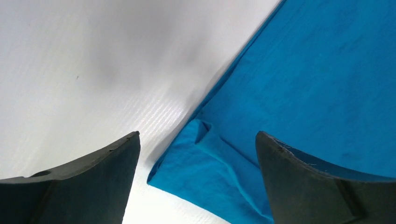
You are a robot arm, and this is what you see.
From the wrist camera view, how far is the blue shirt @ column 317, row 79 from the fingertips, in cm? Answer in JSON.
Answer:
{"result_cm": 14}
